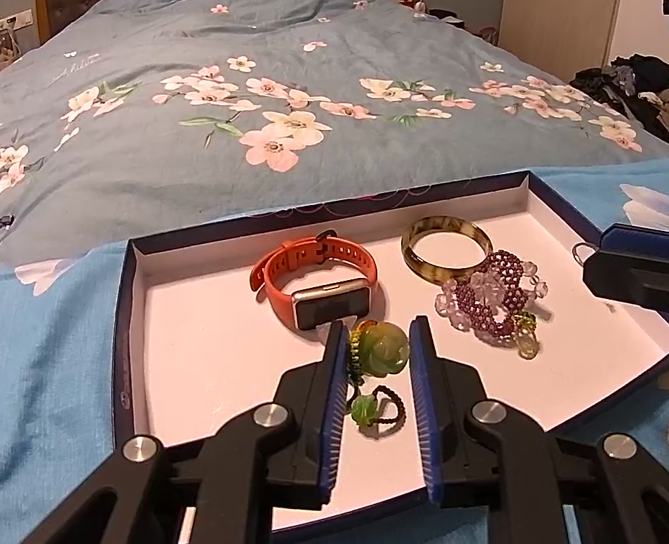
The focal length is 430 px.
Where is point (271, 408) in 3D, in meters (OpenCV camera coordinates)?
(-0.013, 0.028, 0.085)

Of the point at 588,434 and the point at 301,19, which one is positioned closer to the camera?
the point at 588,434

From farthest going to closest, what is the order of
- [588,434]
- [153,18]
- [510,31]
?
[510,31], [153,18], [588,434]

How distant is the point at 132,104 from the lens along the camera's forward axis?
56.5 cm

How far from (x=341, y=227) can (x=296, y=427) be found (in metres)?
0.21

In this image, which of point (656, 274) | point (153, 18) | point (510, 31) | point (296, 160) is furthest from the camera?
point (510, 31)

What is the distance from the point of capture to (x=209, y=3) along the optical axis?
1391 millimetres

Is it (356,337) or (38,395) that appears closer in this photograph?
(356,337)

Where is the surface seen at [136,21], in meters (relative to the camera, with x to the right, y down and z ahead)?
(-0.740, -0.862, 1.241)

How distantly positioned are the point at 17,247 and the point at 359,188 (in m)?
0.40

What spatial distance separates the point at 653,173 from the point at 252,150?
466 mm

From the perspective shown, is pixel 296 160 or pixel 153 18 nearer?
pixel 296 160

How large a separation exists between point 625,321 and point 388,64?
0.86 m

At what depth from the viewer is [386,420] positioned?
193 millimetres

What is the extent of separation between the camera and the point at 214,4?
139.5 centimetres

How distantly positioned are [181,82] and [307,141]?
30.2 cm

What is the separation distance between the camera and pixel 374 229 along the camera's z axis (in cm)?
29.1

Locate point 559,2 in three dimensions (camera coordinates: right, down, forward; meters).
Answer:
(1.147, -1.374, 1.688)

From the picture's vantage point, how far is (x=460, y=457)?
0.07 metres

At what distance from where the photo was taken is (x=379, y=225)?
0.956 feet

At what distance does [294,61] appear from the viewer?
2.862 feet

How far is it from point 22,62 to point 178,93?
1.01 metres

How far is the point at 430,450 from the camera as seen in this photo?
0.08 meters
